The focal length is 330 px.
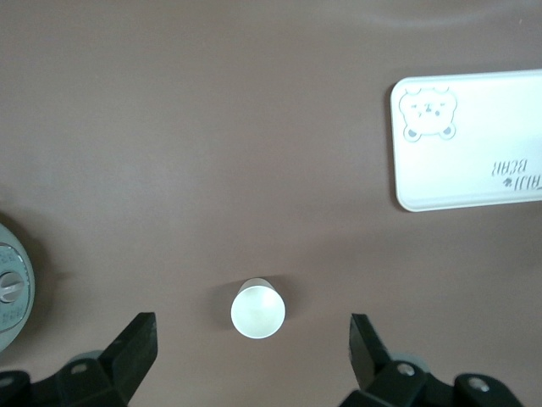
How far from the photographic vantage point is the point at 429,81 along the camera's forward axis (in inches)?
21.60

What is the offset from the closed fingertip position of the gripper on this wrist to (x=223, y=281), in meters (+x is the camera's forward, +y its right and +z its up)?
(0.380, -0.072, -0.060)

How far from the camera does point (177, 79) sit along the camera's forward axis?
20.55 inches

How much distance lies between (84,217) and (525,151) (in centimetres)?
75.4

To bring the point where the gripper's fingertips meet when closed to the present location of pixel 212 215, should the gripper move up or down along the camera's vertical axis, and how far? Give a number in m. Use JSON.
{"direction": "up", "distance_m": 0.048}

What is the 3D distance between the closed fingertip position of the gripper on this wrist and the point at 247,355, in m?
0.43

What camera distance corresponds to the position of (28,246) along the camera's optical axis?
1.699ft

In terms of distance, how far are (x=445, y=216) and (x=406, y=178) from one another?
0.324ft

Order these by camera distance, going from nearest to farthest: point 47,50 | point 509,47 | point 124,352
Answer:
point 124,352 < point 47,50 < point 509,47

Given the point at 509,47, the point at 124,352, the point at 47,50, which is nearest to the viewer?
the point at 124,352

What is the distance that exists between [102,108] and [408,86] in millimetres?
500

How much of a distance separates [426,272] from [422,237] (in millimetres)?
62

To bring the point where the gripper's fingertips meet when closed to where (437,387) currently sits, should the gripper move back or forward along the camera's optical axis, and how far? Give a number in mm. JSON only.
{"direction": "back", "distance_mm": 61}

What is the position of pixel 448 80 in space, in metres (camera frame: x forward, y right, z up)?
(0.551, 0.296, 0.214)

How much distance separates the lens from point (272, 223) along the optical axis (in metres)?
0.55

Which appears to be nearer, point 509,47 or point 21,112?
point 21,112

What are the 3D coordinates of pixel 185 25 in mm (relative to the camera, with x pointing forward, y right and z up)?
(519, -140, 290)

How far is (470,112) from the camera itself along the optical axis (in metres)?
0.56

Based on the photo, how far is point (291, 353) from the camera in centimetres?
55.8

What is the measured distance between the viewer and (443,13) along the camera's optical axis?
1.802 ft

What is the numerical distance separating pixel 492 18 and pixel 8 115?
2.650 feet

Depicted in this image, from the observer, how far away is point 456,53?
1.818 ft

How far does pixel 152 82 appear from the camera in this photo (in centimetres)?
51.9

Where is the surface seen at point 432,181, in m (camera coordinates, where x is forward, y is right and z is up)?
(0.557, 0.271, 0.045)

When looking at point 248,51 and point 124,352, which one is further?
point 248,51

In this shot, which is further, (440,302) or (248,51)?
(440,302)
